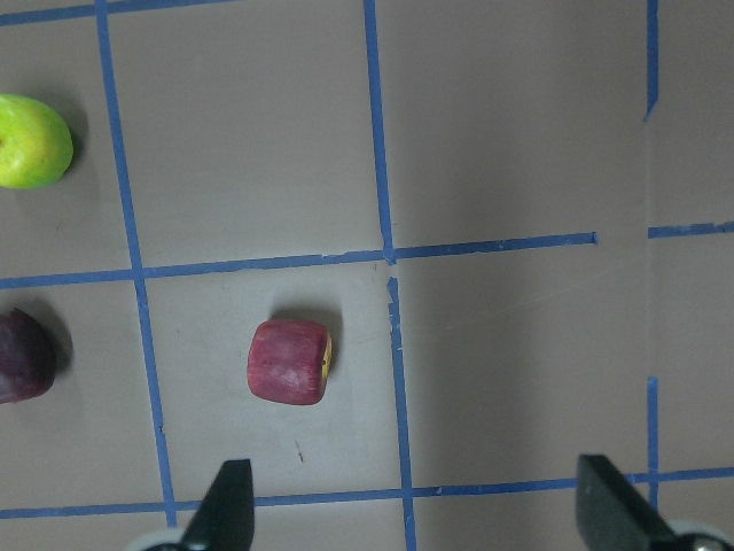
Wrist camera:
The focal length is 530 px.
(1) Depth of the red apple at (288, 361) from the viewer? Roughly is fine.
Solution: 0.44 meters
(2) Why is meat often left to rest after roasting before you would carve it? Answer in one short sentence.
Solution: Resting helps the meat keep more of its juices when it is cut.
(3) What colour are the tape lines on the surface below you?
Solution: Blue
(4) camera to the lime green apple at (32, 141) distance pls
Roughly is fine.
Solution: 0.43 meters
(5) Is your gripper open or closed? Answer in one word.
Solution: Open
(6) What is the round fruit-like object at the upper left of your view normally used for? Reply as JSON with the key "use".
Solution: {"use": "eating"}
